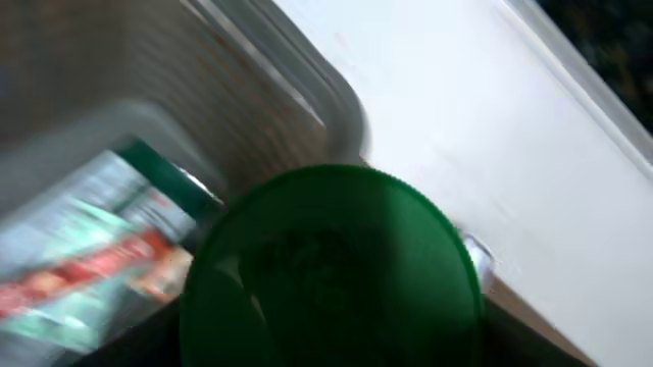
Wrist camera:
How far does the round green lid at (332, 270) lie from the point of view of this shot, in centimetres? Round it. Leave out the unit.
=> 7
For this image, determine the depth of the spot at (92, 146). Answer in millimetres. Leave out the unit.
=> 413
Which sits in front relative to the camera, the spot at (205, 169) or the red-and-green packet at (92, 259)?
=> red-and-green packet at (92, 259)
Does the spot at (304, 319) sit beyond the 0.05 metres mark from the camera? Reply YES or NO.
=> YES
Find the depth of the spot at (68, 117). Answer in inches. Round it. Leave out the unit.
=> 16
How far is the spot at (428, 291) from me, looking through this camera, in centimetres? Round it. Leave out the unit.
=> 7
